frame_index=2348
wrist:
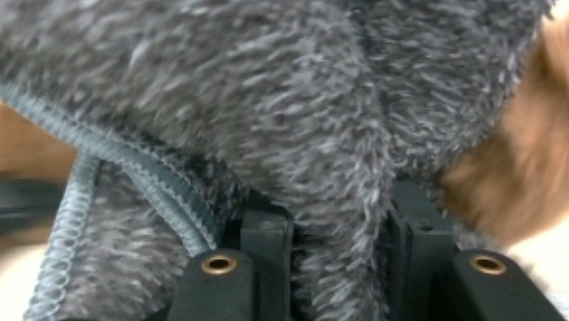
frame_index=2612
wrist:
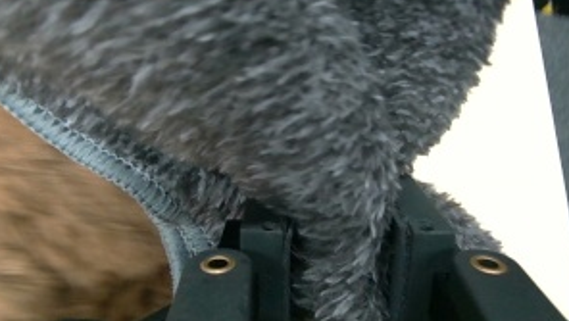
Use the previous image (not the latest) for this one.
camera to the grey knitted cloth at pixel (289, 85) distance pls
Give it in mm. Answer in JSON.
{"estimate_mm": 71}
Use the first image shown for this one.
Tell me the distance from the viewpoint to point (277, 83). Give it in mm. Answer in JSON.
{"estimate_mm": 71}
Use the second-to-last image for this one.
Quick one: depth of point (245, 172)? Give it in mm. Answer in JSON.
{"estimate_mm": 77}
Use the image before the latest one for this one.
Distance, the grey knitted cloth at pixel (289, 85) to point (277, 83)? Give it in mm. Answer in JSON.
{"estimate_mm": 2}
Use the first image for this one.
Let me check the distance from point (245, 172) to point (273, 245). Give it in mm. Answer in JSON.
{"estimate_mm": 14}
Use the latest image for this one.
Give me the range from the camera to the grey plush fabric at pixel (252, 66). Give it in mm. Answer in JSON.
{"estimate_mm": 69}
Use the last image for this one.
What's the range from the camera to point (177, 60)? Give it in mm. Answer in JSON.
{"estimate_mm": 67}
